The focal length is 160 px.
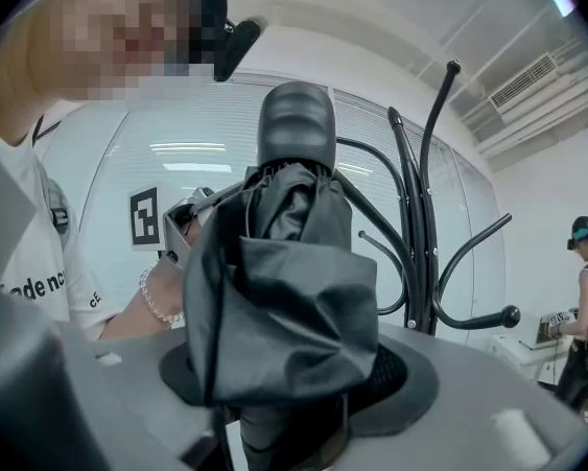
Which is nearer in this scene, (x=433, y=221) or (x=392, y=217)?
(x=433, y=221)

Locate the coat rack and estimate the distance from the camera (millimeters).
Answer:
(421,239), 205 millimeters

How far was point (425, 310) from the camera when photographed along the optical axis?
0.592 ft

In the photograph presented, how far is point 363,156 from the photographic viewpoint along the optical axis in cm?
69.4

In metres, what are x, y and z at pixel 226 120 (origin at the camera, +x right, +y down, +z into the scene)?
(-0.301, -0.510, 0.588)

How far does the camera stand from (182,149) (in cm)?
54.4

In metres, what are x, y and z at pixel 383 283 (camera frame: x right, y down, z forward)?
(0.362, 0.192, 0.565)

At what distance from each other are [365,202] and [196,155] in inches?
26.19

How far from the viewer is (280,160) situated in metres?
0.10

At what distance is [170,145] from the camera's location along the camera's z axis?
549 mm

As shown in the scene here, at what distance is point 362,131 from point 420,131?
51.2 cm

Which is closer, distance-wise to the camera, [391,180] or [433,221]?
[433,221]

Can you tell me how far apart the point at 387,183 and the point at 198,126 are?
0.91 metres

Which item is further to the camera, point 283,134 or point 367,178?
point 367,178

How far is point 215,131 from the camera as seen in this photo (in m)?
0.57

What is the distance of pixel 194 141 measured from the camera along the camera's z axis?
21.82 inches

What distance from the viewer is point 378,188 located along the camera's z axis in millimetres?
660

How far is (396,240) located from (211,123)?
0.81 metres

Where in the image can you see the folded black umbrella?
[279,290]
